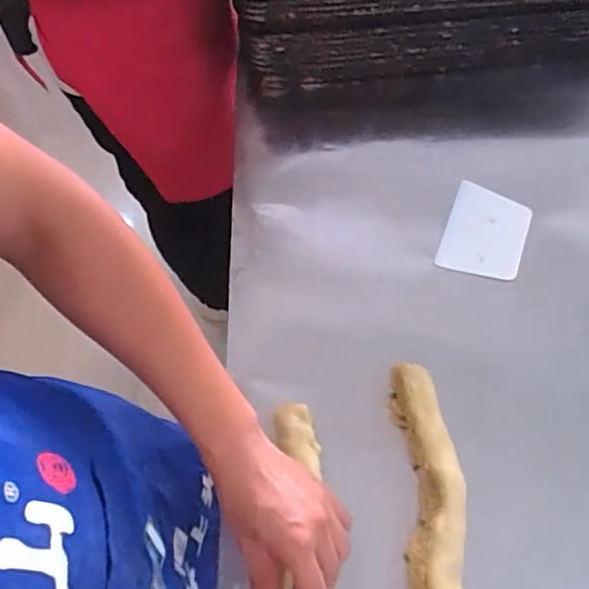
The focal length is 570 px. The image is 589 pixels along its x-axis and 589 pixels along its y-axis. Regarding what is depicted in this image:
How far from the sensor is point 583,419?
0.62 metres

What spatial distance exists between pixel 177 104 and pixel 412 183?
0.37 m

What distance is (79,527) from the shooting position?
39.2 centimetres

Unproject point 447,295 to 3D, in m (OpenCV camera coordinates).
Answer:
(0.197, 0.000, 0.724)

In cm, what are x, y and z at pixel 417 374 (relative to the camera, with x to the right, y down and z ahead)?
(13.0, 8.2, 60.2)

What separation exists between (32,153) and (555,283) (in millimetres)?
571

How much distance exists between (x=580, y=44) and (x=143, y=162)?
671 millimetres

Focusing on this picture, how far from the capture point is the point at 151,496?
0.55 meters

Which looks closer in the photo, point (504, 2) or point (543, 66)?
point (504, 2)

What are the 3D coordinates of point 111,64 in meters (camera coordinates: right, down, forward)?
(-0.246, -0.311, 0.744)

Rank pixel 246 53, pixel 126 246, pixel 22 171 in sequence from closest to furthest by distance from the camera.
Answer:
pixel 22 171
pixel 126 246
pixel 246 53

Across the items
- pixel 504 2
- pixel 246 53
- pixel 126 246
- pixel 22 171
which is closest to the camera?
pixel 22 171

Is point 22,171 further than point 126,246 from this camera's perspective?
No

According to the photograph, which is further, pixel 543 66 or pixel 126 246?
pixel 543 66

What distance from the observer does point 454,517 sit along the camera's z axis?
21.42 inches

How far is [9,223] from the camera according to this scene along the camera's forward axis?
1.285 feet

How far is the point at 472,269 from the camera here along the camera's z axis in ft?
2.23

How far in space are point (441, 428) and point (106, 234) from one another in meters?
0.37

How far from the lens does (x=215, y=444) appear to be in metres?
0.48

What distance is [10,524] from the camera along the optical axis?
34.1cm

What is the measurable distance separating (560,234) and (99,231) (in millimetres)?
549

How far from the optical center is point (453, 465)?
0.56 m

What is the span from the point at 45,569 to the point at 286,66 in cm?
67.3
